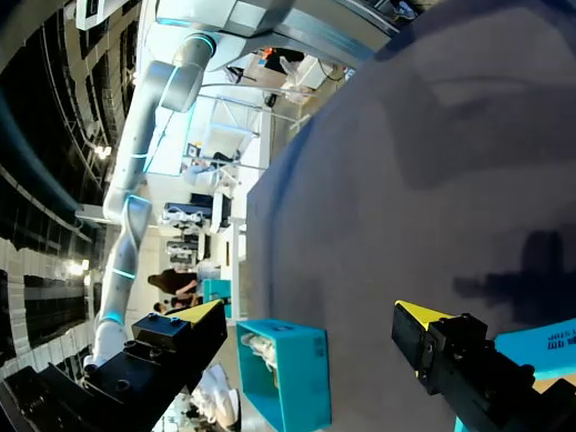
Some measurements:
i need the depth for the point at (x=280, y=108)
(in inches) 127.5 in.
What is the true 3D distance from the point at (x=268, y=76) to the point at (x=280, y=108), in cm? 60.6 cm.
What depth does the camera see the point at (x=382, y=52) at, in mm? 446 mm.
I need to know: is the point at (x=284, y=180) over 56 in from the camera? No.
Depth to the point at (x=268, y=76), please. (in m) 2.709 m.
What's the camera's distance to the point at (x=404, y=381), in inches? 12.1 in.
